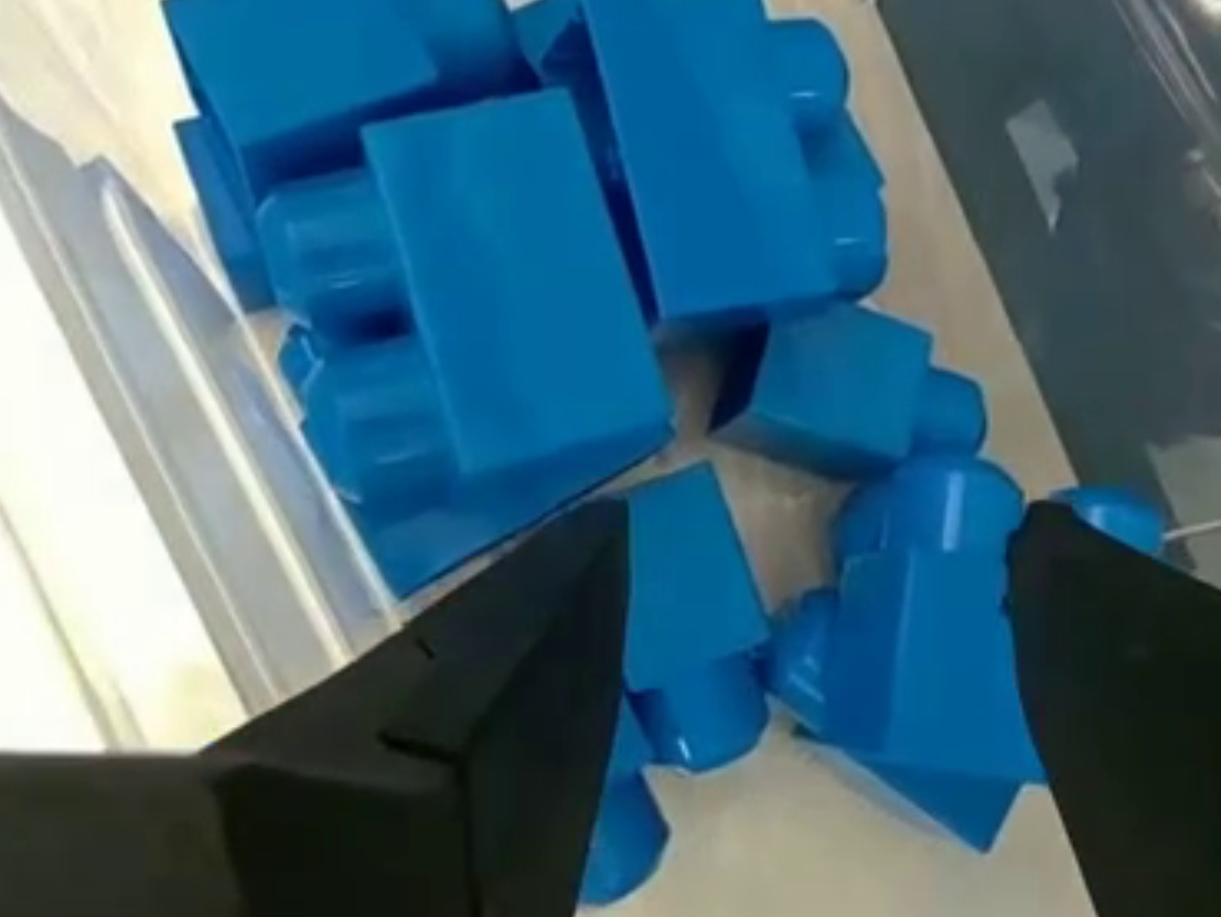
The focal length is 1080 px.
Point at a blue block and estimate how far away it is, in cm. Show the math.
Pixel: (200, 163)
Opposite edges: (197, 119), (260, 308)
Apparent span = sqrt((260 - 197)^2 + (308 - 119)^2) = 199 px
Real span: about 4.0 cm
Depth = focal length * real span / apparent span = 1080 * 4.0 / 199 = 21.7 cm
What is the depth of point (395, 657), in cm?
7.2
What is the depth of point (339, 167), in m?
0.19
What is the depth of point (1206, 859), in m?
0.07
